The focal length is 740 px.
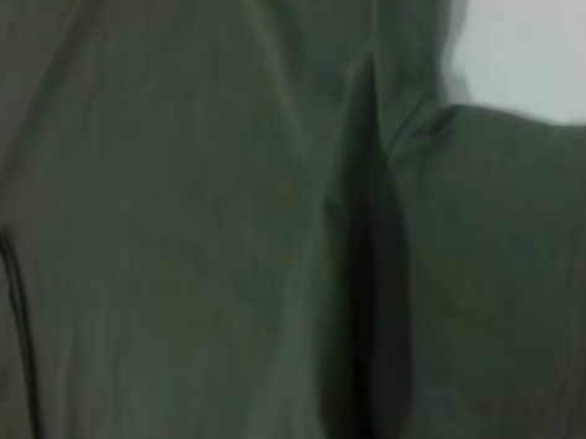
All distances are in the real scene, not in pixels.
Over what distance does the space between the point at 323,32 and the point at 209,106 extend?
0.255 feet

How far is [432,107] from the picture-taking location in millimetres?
287

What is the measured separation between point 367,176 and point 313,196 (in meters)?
0.03

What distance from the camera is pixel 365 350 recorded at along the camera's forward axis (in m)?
0.29

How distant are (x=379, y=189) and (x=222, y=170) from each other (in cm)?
9.8

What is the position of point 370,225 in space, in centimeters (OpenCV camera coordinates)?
(3.1, 0.2, 29.7)

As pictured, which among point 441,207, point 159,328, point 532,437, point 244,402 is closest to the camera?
point 532,437

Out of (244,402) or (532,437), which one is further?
(244,402)

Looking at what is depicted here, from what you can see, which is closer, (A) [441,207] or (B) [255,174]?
(A) [441,207]

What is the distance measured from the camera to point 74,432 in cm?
40.1

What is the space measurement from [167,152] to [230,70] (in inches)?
2.23

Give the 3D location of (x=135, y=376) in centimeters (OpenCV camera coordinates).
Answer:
(-7.9, 7.9, 37.7)

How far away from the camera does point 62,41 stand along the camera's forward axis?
50.8 cm

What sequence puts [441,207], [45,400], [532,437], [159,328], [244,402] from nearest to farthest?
[532,437]
[441,207]
[244,402]
[159,328]
[45,400]

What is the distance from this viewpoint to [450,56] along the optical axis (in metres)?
0.29

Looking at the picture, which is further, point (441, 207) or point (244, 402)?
point (244, 402)

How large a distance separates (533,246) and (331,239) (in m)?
0.09

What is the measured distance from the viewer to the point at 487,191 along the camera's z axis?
267 mm

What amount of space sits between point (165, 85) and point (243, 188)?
0.315 feet

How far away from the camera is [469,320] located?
26.1cm

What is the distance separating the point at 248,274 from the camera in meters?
0.34

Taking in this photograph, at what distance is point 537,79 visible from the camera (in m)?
0.27

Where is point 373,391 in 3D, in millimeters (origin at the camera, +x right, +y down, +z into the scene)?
(30, 65, 279)
